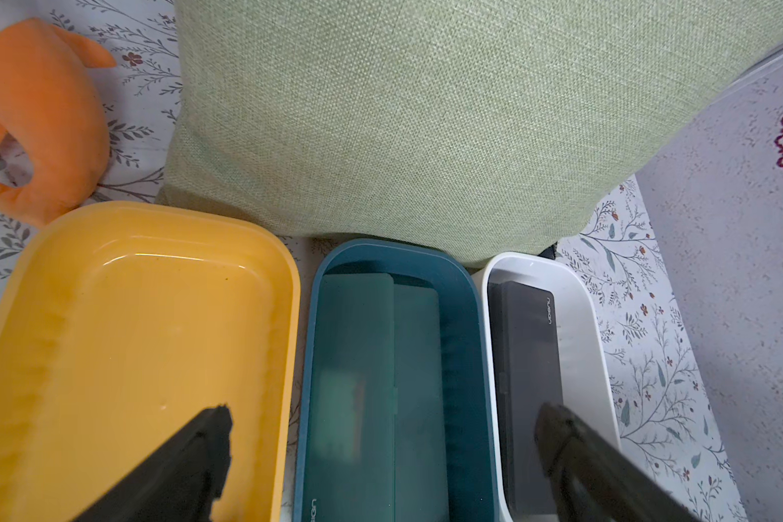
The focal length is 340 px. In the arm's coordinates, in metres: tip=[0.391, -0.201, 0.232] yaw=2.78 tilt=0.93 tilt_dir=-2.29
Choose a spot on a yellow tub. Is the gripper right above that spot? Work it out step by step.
Yellow tub: pixel (145, 321)
Going straight down, the gripper lands at: (293, 399)
Gap right in the picture: about -0.104 m
Gap up in the picture: about 0.052 m
Picture right, in the arm's axes = (cos(yaw), sin(yaw)) = (cos(2.78), sin(2.78)) = (-0.935, 0.354)
Picture up, in the arm's axes = (-sin(yaw), cos(yaw)) = (-0.354, -0.935)
Move = gap right * picture right + gap up * picture up = -0.104 * (-0.935, 0.354) + 0.052 * (-0.354, -0.935) = (0.079, -0.085) m
Goal = tip + move = (0.391, -0.201) + (0.079, -0.085) = (0.470, -0.286) m
Distance to move = sqrt(0.079^2 + (-0.085)^2) = 0.116 m
Lined up (within 0.02 m)? 0.116 >= 0.02, so no
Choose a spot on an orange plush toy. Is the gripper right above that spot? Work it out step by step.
Orange plush toy: pixel (10, 79)
Going straight down, the gripper lands at: (293, 399)
Gap right in the picture: about -0.199 m
Gap up in the picture: about 0.184 m
Picture right, in the arm's axes = (cos(yaw), sin(yaw)) = (cos(2.78), sin(2.78)) = (-0.935, 0.354)
Picture up, in the arm's axes = (-sin(yaw), cos(yaw)) = (-0.354, -0.935)
Move = gap right * picture right + gap up * picture up = -0.199 * (-0.935, 0.354) + 0.184 * (-0.354, -0.935) = (0.121, -0.242) m
Goal = tip + move = (0.391, -0.201) + (0.121, -0.242) = (0.512, -0.443) m
Distance to move = sqrt(0.121^2 + (-0.242)^2) = 0.271 m
Lined up (within 0.02 m)? 0.271 >= 0.02, so no
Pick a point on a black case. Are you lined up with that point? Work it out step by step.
Black case: pixel (520, 304)
Going straight down, the gripper lands at: (293, 399)
Gap right in the picture: about 0.225 m
Gap up in the picture: about 0.079 m
Picture right, in the arm's axes = (cos(yaw), sin(yaw)) = (cos(2.78), sin(2.78)) = (-0.935, 0.354)
Picture up, in the arm's axes = (-sin(yaw), cos(yaw)) = (-0.354, -0.935)
Move = gap right * picture right + gap up * picture up = 0.225 * (-0.935, 0.354) + 0.079 * (-0.354, -0.935) = (-0.238, 0.006) m
Goal = tip + move = (0.391, -0.201) + (-0.238, 0.006) = (0.153, -0.195) m
Distance to move = sqrt((-0.238)^2 + 0.006^2) = 0.238 m
Lined up (within 0.02 m)? 0.238 >= 0.02, so no
